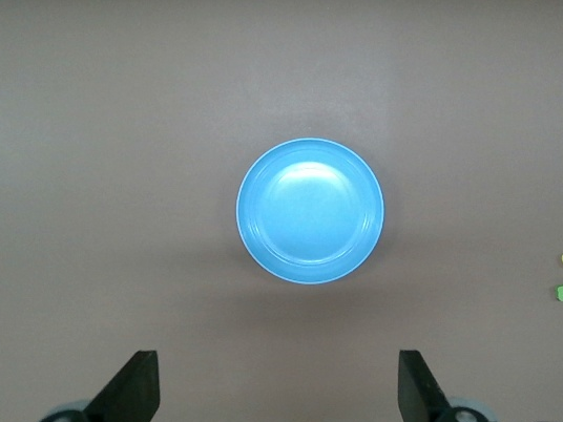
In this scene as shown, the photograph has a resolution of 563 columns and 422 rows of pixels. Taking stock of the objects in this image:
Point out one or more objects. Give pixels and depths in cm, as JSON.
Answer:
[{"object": "blue plate", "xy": [310, 212], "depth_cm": 56.5}]

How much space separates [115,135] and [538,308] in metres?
0.648

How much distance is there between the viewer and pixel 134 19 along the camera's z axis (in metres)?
0.555

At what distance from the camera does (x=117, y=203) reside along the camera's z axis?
585 millimetres

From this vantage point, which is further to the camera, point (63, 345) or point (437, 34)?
point (63, 345)

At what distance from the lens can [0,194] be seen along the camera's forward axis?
59.4 cm

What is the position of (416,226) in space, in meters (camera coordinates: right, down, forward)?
(0.190, 0.021, 0.562)

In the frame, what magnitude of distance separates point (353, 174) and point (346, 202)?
0.039 metres

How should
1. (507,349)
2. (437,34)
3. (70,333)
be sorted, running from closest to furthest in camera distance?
1. (437,34)
2. (507,349)
3. (70,333)

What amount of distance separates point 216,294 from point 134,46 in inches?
14.20

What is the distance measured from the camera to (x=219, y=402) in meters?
0.609

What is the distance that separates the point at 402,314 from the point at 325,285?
0.120m

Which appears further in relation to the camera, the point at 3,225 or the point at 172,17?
the point at 3,225

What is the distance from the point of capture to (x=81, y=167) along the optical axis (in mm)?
583

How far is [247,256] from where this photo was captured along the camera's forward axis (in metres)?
0.582

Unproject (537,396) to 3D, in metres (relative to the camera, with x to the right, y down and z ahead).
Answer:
(0.377, 0.273, 0.577)

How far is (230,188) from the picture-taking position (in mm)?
573

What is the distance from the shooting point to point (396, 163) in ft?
1.817
